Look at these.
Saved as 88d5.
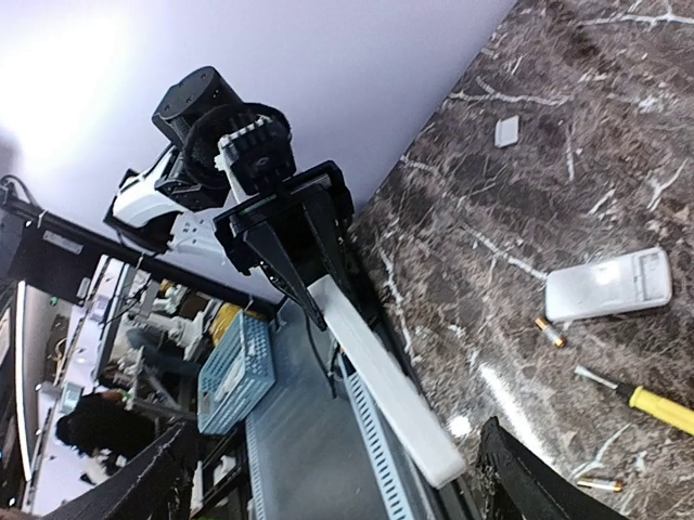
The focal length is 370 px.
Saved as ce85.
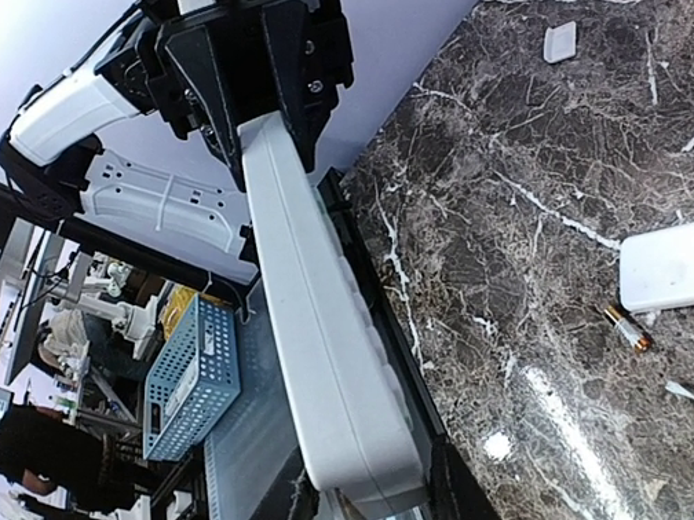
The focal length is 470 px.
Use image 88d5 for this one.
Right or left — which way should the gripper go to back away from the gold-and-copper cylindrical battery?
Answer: left
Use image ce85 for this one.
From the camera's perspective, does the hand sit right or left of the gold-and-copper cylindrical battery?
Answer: left
